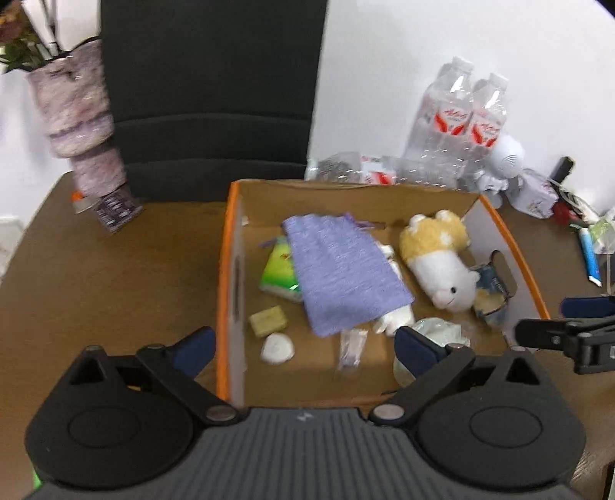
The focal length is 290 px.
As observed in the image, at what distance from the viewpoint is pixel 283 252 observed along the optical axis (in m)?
0.300

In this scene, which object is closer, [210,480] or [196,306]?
[210,480]

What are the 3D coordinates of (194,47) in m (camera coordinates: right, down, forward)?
(-0.113, -0.211, 0.213)

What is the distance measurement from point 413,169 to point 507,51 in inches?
10.62

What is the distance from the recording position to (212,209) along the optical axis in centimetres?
35.9

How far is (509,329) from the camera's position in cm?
27.6

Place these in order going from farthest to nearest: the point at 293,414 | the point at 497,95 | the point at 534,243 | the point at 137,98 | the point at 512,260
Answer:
the point at 534,243, the point at 497,95, the point at 512,260, the point at 137,98, the point at 293,414

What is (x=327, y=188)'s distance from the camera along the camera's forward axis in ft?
1.021

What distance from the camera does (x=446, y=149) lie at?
0.380 meters

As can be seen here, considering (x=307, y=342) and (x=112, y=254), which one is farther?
(x=112, y=254)

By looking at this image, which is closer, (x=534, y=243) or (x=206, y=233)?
(x=206, y=233)

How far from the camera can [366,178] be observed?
0.351 m

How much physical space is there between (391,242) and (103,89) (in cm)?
42.2

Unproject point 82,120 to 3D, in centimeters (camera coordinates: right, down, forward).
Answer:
(-28.3, -17.4, 24.6)

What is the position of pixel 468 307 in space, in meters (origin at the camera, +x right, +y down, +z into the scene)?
(0.175, 0.052, 0.275)

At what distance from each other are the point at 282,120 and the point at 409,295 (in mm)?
224

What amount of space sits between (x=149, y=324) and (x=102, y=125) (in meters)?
0.262

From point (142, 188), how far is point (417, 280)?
37.4 cm

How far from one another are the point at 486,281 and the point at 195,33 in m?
0.426

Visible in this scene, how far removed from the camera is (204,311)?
27.4 cm

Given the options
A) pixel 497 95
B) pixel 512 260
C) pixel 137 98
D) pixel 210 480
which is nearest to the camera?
pixel 210 480

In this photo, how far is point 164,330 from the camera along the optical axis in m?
0.256

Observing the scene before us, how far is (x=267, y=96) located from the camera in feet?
0.863
